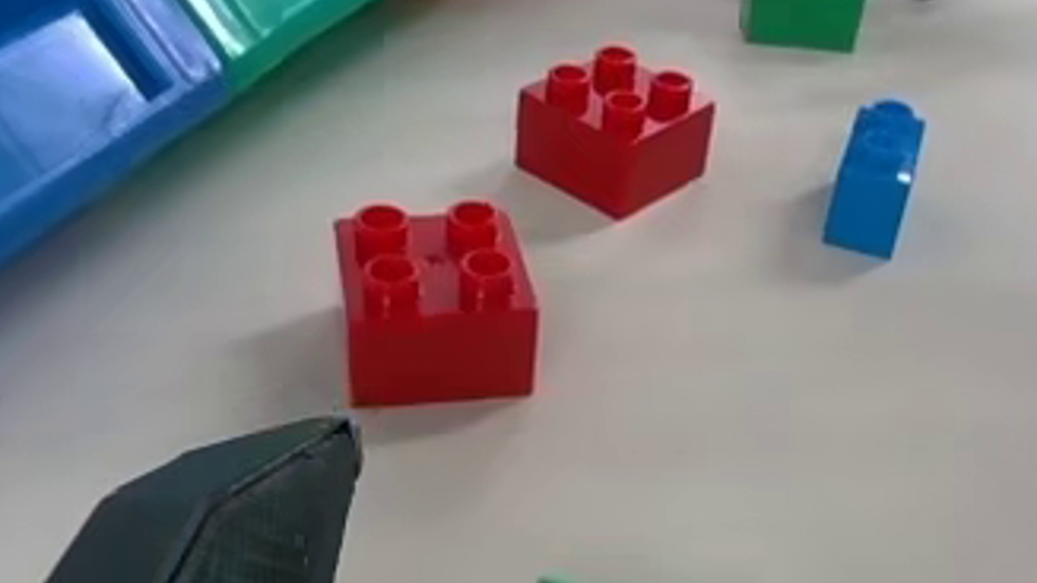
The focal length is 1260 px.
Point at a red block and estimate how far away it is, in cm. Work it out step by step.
Pixel: (439, 289)
Edges: (347, 309), (534, 294)
Span in pixels = √((534 - 347)² + (309 - 294)²) = 188 px
Real span ≈ 3.1 cm
Depth = focal length × real span / span in pixels = 1260 × 3.1 / 188 = 20.8 cm
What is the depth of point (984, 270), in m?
0.263
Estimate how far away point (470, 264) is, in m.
0.213
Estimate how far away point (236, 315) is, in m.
0.227
